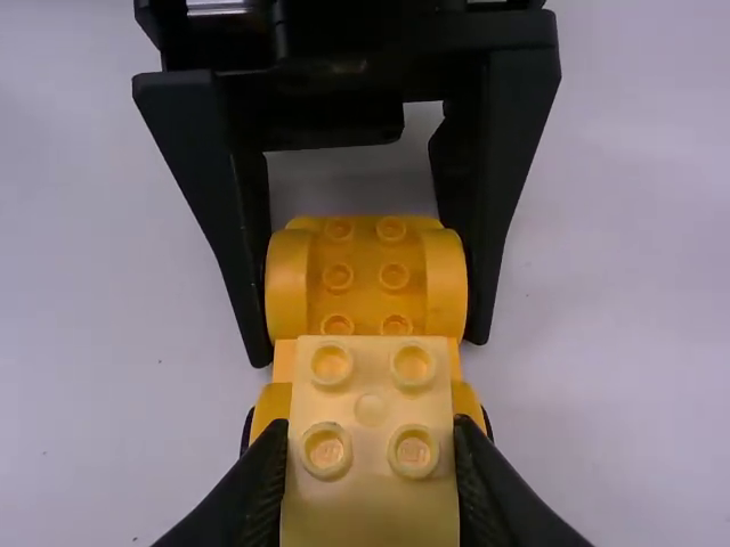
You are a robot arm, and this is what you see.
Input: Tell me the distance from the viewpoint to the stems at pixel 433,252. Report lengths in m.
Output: no stems visible
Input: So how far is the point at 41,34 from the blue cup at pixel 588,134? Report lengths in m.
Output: not in view
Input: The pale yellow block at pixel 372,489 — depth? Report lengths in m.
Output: 0.084 metres
